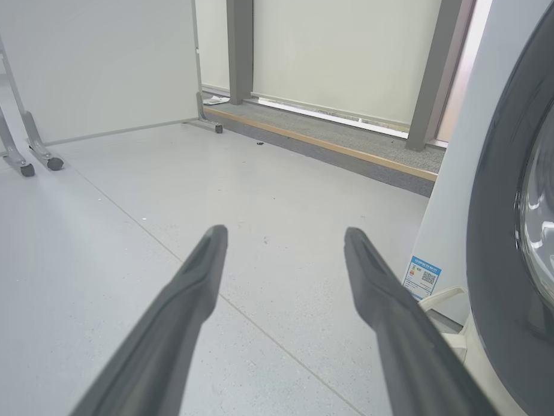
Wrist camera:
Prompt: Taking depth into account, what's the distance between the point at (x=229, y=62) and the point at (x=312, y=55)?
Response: Close to 64 cm.

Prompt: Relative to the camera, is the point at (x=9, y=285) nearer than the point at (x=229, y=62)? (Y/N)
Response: Y

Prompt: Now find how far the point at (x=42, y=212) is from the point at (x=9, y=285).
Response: Close to 37 cm.

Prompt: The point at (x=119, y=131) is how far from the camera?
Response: That's 164 cm.

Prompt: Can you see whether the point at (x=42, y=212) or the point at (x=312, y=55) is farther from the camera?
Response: the point at (x=312, y=55)

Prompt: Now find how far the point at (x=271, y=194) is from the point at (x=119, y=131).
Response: I'd say 100 cm.

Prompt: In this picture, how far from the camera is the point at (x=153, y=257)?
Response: I'd estimate 85 cm.

